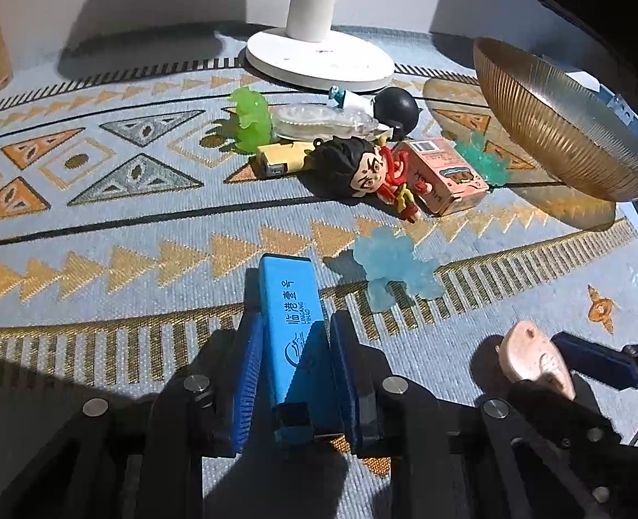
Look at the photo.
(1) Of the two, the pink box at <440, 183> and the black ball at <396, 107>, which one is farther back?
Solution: The black ball is deeper.
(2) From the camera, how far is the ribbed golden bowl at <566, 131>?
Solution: The ribbed golden bowl at <566, 131> sits about 19.2 cm away.
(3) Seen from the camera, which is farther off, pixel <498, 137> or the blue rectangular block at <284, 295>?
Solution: Pixel <498, 137>, it's more distant.
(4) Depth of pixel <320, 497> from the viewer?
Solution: Around 10.4 cm.
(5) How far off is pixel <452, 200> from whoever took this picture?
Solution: Its depth is about 18.7 cm.
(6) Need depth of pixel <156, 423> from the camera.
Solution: The camera is 6.2 cm from pixel <156, 423>.
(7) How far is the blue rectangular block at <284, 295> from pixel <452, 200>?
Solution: My estimate is 11.8 cm.
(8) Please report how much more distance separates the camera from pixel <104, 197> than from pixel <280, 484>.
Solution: Pixel <104, 197> sits 6.0 cm further back.
